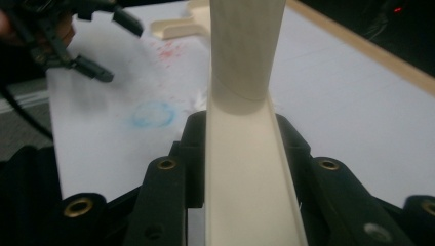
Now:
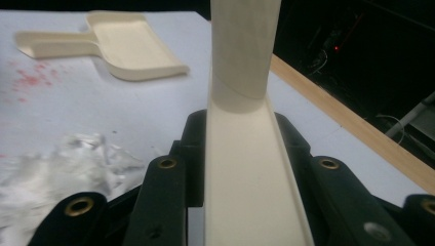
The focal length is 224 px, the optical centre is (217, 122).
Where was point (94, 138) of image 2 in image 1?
hidden
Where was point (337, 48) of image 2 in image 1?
[398, 10]
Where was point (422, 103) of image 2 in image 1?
out of view
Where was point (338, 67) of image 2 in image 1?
[398, 31]
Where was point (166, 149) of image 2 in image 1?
hidden
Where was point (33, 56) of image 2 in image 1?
[163, 38]
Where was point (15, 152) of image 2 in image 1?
[179, 95]
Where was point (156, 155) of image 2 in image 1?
hidden
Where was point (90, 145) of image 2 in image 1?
hidden
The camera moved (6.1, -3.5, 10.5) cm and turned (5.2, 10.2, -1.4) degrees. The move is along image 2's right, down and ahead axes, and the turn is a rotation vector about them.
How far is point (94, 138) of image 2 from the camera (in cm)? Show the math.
Same point in image 1: hidden, so can't triangulate
Depth by eye ≈ 20.4 cm
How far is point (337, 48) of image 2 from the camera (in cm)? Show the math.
Same point in image 1: (398, 10)
Lens distortion: small
Without the rotation = (398, 10) rotated by (-5.2, -10.2, 1.4) degrees = (337, 48)
Disparity in x = 337 − 337 = 0 px, too small to triangulate
Depth by eye ≈ 163.9 cm
